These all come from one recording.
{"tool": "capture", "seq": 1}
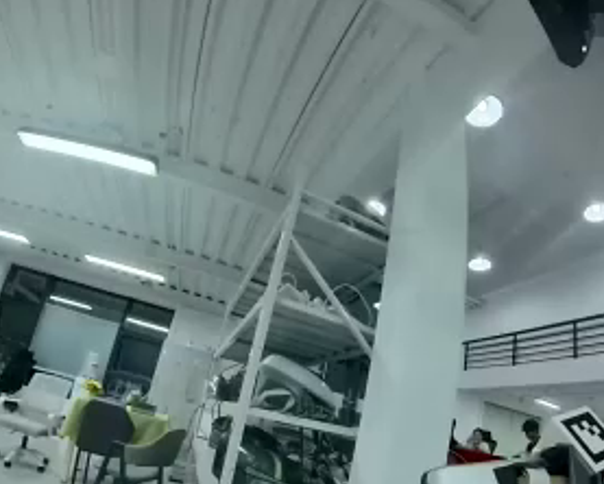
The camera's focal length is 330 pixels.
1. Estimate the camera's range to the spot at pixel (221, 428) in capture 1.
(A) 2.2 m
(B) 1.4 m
A
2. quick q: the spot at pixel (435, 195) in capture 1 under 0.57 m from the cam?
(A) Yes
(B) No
B
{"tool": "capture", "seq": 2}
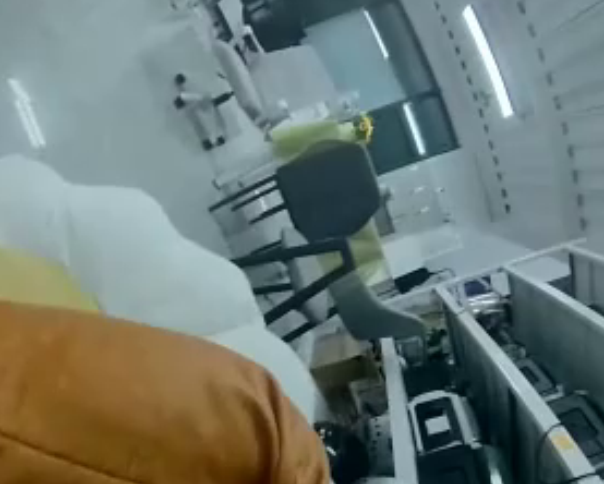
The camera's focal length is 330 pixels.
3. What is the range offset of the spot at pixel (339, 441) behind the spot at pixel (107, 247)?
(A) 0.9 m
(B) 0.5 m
B
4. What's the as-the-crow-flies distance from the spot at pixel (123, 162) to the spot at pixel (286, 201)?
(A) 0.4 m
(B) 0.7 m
B
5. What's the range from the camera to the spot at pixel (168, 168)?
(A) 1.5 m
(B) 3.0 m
A
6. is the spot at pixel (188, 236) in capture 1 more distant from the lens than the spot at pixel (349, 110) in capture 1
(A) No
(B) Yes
B
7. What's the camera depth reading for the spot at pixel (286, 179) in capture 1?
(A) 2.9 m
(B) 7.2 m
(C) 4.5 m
A
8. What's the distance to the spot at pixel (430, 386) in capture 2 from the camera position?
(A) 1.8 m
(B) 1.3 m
B
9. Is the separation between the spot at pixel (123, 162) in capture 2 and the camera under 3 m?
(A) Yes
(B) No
A
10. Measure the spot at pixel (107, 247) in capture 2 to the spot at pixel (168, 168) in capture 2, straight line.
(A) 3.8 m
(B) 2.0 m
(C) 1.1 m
C
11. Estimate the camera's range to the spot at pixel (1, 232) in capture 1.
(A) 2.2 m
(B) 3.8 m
B
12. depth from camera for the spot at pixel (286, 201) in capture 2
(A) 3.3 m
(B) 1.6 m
B
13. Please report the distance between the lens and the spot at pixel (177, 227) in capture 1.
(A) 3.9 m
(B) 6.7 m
A
